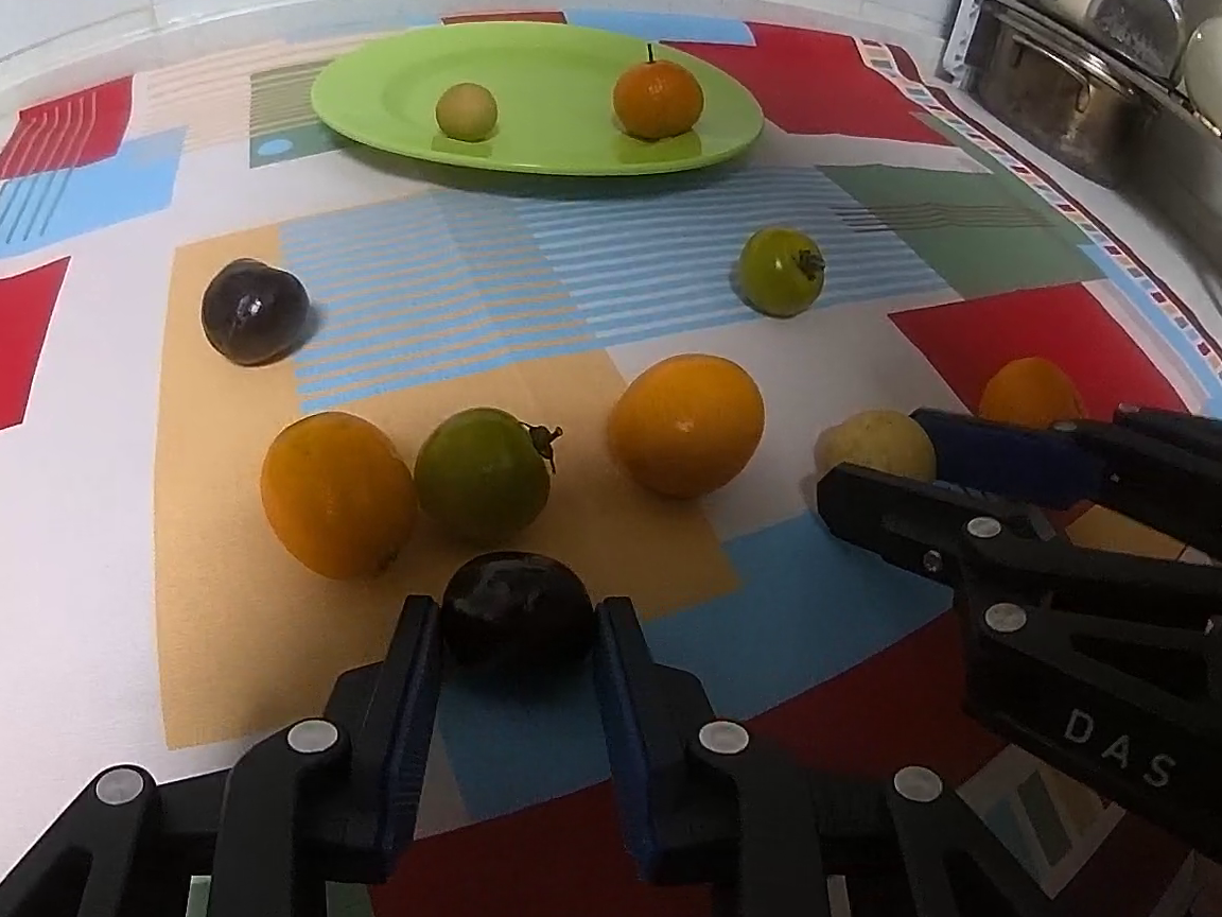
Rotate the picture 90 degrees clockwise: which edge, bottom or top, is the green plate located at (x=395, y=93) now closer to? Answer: Top
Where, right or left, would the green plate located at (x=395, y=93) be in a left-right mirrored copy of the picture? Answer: Right
